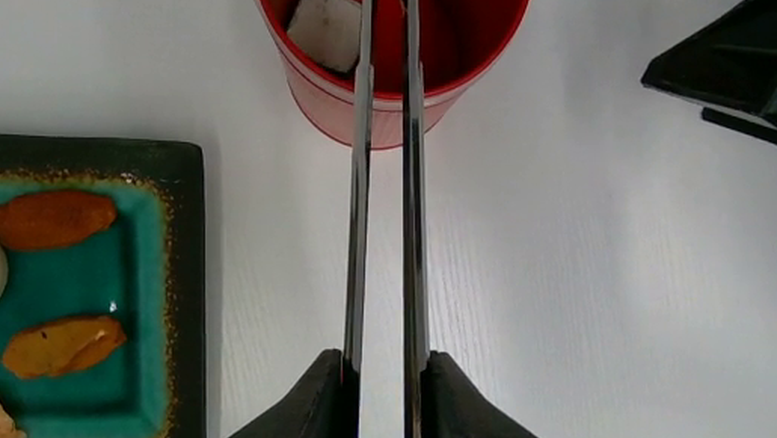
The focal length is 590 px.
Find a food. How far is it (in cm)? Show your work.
Location: (55, 218)
Endpoints: (50, 190), (56, 249)
Apparent size = sqrt((56 - 50)^2 + (249 - 190)^2) = 59 px
Physical size ≈ 3.3 cm
Depth = focal length * physical size / apparent size = 590 * 3.3 / 59 = 33.0 cm
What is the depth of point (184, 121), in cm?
34.8
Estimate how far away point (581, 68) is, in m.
0.369
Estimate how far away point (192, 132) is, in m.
0.349
